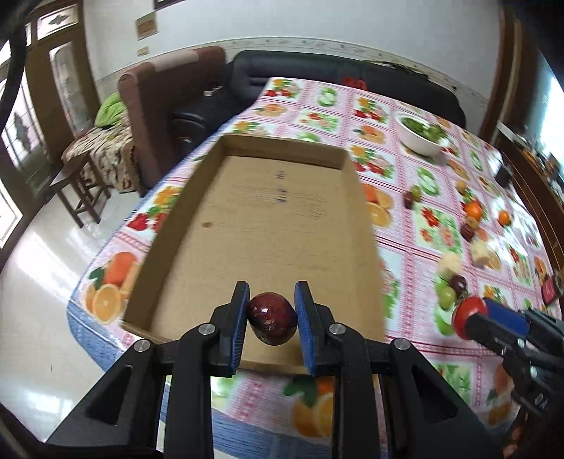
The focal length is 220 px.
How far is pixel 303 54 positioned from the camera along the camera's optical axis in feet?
3.909

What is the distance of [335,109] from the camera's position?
47.9cm

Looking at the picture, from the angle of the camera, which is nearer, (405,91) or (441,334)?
(441,334)

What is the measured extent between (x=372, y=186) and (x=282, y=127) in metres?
0.225

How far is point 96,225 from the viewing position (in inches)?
50.79

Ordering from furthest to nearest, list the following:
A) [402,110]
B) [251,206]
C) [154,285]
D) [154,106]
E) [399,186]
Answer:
[154,106]
[402,110]
[399,186]
[251,206]
[154,285]

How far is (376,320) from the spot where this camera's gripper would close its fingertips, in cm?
9.7

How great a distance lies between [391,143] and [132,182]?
5.432 feet

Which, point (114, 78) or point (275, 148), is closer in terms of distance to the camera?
point (275, 148)

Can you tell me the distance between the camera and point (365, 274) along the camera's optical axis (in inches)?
7.71

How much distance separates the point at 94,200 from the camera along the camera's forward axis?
49.90 inches

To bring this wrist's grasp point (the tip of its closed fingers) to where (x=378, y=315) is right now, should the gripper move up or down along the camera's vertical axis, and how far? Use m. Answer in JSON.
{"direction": "down", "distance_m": 0.034}

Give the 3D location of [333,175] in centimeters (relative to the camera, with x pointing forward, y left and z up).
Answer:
(31.7, -9.5, 8.6)

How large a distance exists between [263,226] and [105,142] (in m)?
1.903

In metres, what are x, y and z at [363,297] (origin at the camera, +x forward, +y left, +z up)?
(0.185, -0.087, -0.061)

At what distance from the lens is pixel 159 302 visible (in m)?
0.181

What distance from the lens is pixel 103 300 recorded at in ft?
0.575

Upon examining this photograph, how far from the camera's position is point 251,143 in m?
0.322

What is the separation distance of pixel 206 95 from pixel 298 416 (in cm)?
170.4

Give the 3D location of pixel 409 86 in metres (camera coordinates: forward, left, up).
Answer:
(1.029, -0.963, 1.007)

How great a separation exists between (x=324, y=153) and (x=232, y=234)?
193 millimetres

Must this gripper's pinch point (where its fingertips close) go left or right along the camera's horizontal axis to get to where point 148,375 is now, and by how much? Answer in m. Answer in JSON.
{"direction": "left", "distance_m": 0.040}

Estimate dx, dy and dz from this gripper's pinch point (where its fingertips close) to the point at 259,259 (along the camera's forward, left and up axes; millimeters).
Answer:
(87, 11, 7)

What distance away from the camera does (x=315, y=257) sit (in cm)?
22.0

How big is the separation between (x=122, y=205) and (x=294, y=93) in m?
1.534

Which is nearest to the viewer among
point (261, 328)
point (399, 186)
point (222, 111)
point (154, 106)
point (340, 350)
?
point (340, 350)

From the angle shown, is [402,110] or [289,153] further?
[402,110]
